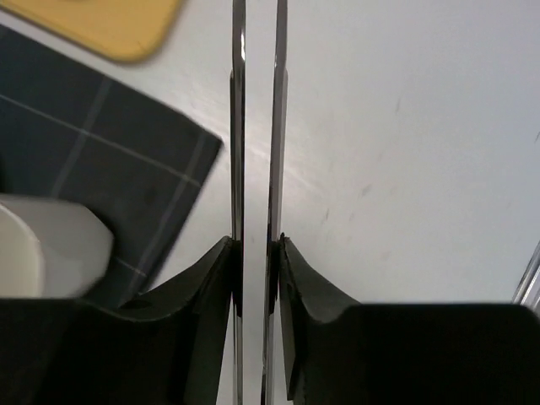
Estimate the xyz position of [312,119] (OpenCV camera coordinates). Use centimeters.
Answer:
(3.6, -7.6, 28.5)

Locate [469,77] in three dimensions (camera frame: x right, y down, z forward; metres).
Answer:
(0.176, -0.115, 0.289)

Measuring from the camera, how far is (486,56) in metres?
0.288

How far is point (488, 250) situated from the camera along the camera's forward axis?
29.5 centimetres

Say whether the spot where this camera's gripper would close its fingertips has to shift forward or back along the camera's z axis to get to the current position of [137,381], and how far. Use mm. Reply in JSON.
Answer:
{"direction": "back", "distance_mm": 99}

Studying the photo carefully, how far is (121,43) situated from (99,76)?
0.108 feet

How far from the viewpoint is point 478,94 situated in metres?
0.289

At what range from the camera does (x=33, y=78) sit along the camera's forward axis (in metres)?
0.272

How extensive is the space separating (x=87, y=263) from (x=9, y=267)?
1.81 inches

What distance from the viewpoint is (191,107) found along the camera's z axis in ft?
0.920

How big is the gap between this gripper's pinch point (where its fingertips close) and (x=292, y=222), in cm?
14.0

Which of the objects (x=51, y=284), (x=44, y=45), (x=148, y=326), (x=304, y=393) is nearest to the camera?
(x=148, y=326)

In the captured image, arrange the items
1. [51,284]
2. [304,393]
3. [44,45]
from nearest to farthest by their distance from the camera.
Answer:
[304,393], [51,284], [44,45]

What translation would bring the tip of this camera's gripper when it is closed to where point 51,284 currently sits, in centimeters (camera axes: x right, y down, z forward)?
(-11.5, 2.6, 3.2)

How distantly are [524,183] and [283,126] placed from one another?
22.3 cm

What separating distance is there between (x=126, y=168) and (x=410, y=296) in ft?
0.890

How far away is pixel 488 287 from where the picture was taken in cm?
29.6

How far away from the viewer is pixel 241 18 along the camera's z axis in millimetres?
279

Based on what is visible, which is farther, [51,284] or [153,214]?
[153,214]

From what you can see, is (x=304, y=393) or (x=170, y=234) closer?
(x=304, y=393)

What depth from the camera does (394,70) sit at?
0.286m

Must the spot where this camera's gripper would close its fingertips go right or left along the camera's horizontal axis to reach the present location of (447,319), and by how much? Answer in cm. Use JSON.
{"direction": "right", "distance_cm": 2.4}

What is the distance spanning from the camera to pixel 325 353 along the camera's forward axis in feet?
0.166

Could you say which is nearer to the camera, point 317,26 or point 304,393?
point 304,393

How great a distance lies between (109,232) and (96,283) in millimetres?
45

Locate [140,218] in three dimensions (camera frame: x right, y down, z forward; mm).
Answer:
(-109, 9, 277)

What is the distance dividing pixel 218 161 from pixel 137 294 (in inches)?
5.19
